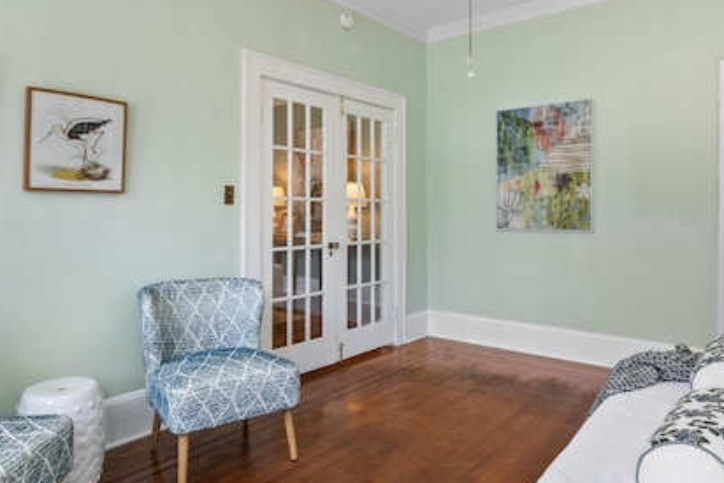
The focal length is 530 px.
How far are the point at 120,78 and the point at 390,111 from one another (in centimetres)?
244

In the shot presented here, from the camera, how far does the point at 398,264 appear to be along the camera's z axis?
4688 mm

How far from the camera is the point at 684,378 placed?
82.3 inches

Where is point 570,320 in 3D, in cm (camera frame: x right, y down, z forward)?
(164, 63, 428)

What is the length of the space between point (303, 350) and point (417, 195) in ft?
6.17

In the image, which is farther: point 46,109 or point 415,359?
point 415,359

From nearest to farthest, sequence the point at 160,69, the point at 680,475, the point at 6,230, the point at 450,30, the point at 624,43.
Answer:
the point at 680,475 < the point at 6,230 < the point at 160,69 < the point at 624,43 < the point at 450,30

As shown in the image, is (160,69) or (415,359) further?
(415,359)

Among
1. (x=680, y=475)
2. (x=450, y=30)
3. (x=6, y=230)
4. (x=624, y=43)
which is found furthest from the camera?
(x=450, y=30)

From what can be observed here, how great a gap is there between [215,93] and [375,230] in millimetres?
1857

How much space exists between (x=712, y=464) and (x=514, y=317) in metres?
3.56

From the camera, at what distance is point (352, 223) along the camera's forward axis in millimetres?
4276

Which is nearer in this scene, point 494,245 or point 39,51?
point 39,51

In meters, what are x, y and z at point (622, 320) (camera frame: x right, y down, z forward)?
(1.94, 0.60, 4.06)

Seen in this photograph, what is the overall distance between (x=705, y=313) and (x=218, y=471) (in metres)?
3.34

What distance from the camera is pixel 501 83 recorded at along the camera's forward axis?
456 centimetres

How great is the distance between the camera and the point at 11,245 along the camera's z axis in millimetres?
2324

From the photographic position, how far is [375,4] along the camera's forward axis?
4.24 meters

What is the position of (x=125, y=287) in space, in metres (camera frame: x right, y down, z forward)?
(-1.24, 0.24, 2.74)

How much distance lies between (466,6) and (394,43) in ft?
2.08

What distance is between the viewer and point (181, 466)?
7.14ft

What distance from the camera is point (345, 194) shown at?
165 inches

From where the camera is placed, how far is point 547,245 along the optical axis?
4381mm
